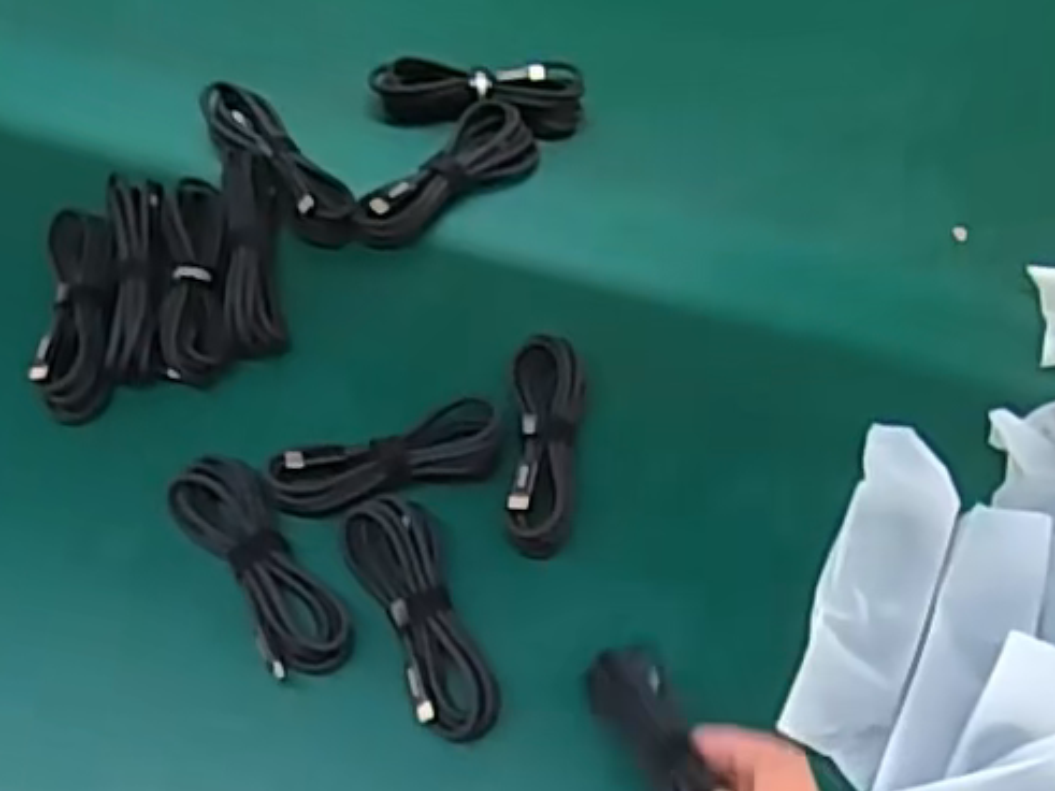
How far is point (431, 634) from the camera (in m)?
0.532
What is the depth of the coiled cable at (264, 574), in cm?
54.6
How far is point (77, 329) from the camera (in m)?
0.589
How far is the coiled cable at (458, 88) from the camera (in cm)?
67.6
